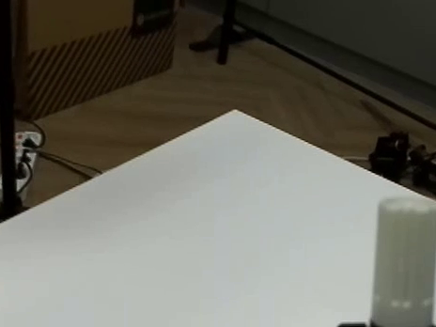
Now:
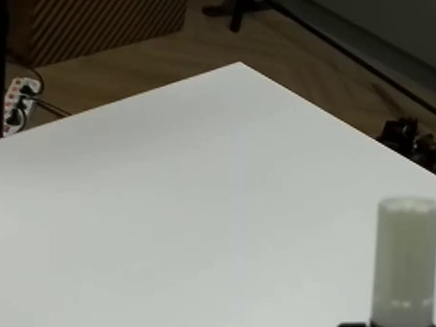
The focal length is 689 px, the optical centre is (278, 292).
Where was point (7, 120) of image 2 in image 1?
[16, 176]
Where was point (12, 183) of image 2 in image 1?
[43, 252]
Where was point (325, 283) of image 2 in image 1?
[336, 314]
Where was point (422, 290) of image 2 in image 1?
moved
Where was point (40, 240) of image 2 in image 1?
[75, 302]
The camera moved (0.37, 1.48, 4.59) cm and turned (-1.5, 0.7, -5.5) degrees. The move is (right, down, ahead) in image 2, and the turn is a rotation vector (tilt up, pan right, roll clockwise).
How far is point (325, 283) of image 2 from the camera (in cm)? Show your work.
Same point in image 1: (336, 314)
Lens distortion: small
Without the rotation = (336, 314) rotated by (1.5, -0.7, 5.5) degrees = (326, 301)
Shift in y = 301 − 283 = 18 px
Pixels from centre = 301 − 292 = 9 px
Depth = (focal length × move down − pixels from centre × move ahead) / shift = (689 × 1.48 − 9 × 4.59) / 18 = (1019.72 − 41.31) / 18 = 978.41 / 18 = 54.4 cm
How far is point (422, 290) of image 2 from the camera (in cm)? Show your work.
Same point in image 1: it moved, so can't triangulate
Depth by eye ≈ 16.8 cm
